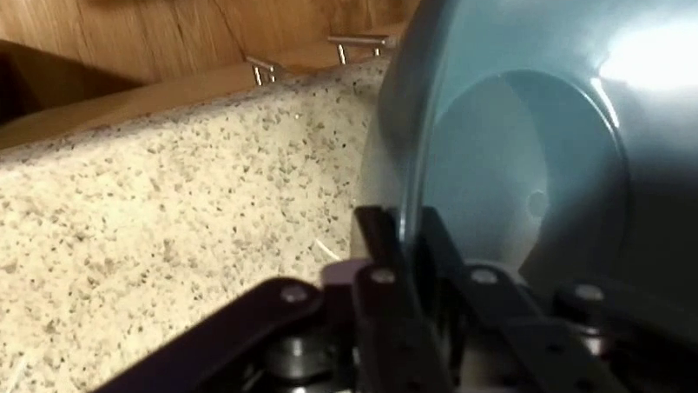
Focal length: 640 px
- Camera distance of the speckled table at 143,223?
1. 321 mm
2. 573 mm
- 1. 321 mm
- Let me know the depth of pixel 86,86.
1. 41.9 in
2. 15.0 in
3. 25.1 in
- 1. 41.9 in
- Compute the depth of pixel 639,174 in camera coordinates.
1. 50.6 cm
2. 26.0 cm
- 2. 26.0 cm
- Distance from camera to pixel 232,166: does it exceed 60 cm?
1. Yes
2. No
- 2. No
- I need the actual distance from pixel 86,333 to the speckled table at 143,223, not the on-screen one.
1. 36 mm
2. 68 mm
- 2. 68 mm
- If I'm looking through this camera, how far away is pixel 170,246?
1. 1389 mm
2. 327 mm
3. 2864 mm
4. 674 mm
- 2. 327 mm
